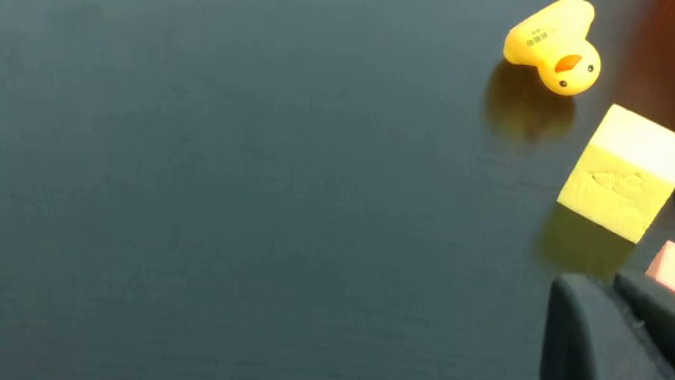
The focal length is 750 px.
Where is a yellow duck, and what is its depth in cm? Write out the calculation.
Pixel: (554, 46)
Opposite edges: (527, 17), (600, 67)
Span in the image = sqrt((600 - 527)^2 + (67 - 17)^2) = 88 px
True span: about 4.4 cm
Depth = focal length * true span / span in the image = 750 * 4.4 / 88 = 37.5 cm
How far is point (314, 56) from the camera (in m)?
0.384
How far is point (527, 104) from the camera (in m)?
0.386
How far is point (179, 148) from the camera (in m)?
0.314
